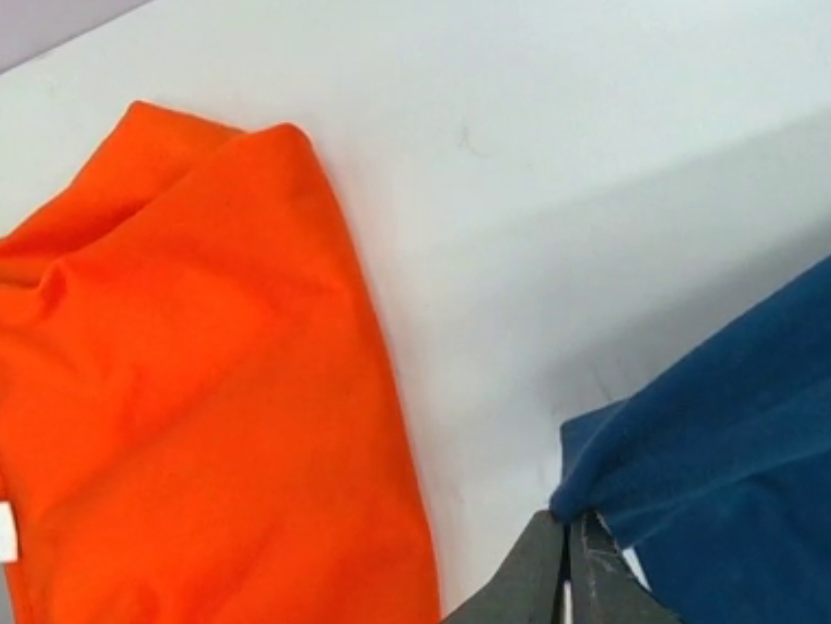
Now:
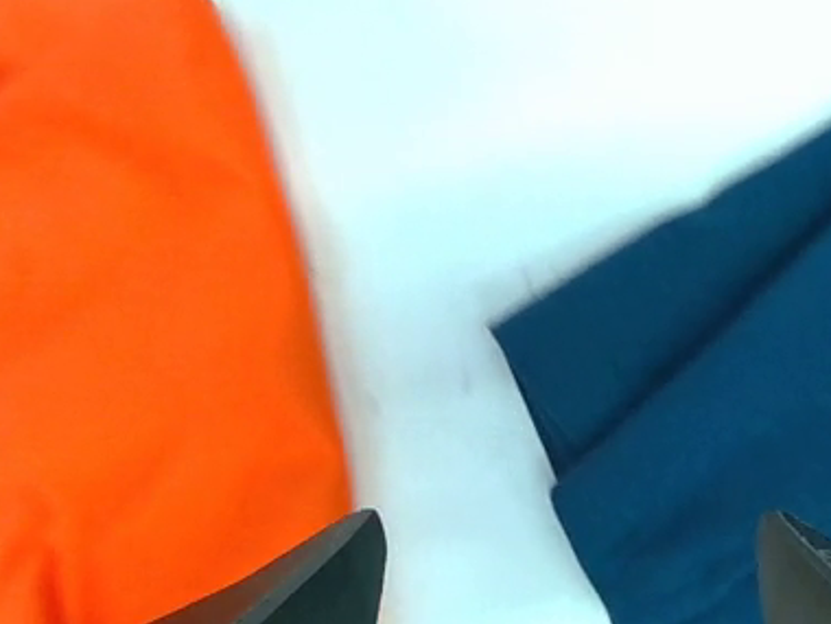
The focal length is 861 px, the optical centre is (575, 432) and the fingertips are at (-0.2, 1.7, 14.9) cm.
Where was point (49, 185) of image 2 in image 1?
[163, 305]
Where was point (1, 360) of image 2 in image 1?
[116, 461]
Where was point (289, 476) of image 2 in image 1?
[380, 560]
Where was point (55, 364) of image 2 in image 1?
[165, 464]
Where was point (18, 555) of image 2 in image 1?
out of view
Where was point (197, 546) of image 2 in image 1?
out of view
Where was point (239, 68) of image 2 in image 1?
[333, 197]
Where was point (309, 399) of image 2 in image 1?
[398, 488]
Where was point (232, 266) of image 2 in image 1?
[329, 369]
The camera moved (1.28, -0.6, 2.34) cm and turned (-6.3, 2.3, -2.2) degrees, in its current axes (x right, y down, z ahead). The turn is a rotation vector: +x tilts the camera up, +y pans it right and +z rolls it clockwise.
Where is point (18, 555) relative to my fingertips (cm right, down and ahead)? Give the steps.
Same point in image 1: out of view, so can't triangulate
Estimated depth ≈ 31.3 cm
Right of the camera ≈ -20.5 cm
Down from the camera ≈ 4.5 cm
Offset = (right, down, depth) - fingertips = (-20.5, 4.5, 31.3) - (-0.2, 1.7, 14.9) = (-20.3, 2.8, 16.4) cm
Between the fingers? no
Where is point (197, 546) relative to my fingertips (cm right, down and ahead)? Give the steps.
Same point in image 1: out of view, so can't triangulate
Estimated depth ≈ 30.6 cm
Right of the camera = (x - centre x) · depth / focal length = (197 - 575) · 30.6 / 861 = -13.4 cm
Down from the camera = (y - centre y) · depth / focal length = (546 - 432) · 30.6 / 861 = 4.1 cm
Offset = (right, down, depth) - fingertips = (-13.4, 4.1, 30.6) - (-0.2, 1.7, 14.9) = (-13.2, 2.4, 15.7) cm
Between the fingers? no
